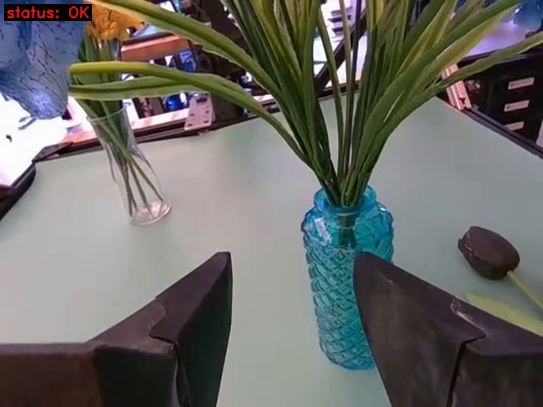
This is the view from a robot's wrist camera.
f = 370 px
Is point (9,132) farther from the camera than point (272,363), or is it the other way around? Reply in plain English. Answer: The farther one is point (9,132).
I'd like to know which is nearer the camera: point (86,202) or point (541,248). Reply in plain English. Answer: Point (541,248) is closest.
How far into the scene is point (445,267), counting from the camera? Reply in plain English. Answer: Close to 32.4 centimetres.
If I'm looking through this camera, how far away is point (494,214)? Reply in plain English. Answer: The camera is 36.9 centimetres from point (494,214).
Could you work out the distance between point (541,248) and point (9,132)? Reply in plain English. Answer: roughly 443.7 centimetres
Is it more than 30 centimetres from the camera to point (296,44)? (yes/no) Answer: No
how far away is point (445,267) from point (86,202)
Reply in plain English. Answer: It comes to 47.5 centimetres.
